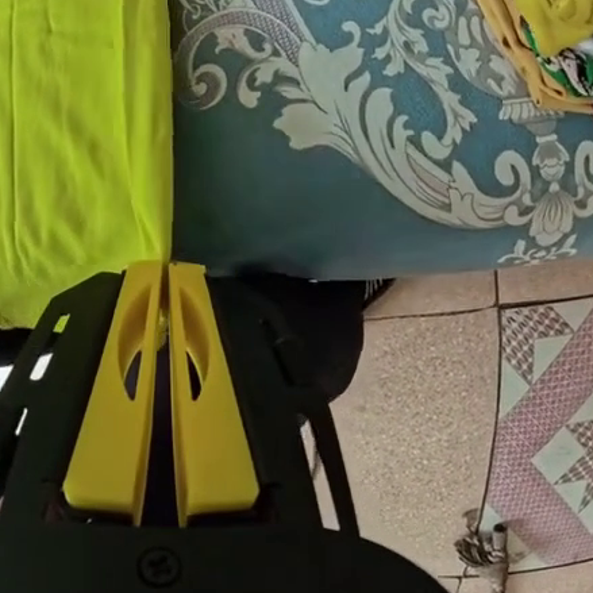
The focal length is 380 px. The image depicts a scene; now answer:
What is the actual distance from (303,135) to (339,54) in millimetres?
55

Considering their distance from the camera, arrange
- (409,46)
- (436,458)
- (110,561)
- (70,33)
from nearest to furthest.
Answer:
(110,561)
(409,46)
(70,33)
(436,458)

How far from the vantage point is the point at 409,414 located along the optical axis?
78.4cm

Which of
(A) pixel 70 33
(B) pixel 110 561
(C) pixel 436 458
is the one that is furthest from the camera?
(C) pixel 436 458

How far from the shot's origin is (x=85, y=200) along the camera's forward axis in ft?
0.825

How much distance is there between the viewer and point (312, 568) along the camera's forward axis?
51 millimetres

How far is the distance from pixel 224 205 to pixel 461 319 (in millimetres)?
636

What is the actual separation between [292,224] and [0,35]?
0.399m

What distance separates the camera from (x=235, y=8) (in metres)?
0.212

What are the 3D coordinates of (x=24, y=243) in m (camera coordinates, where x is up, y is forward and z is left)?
(0.047, 0.274, 0.238)

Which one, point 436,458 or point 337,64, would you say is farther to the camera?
point 436,458

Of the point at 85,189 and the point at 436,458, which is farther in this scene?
the point at 436,458

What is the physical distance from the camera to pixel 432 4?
184 millimetres

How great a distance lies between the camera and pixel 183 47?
224 millimetres

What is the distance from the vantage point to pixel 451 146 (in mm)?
193

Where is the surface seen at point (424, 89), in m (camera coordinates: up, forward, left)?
(0.109, 0.192, -0.078)

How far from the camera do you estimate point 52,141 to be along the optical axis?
25.7 centimetres

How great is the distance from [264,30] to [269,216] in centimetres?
12.2

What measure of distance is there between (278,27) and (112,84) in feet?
0.438

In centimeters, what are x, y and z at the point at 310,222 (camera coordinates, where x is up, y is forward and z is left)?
(4.3, 22.6, -0.9)

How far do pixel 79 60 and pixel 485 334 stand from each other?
78.3cm

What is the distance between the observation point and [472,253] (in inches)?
9.22

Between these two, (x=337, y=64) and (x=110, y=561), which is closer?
(x=110, y=561)
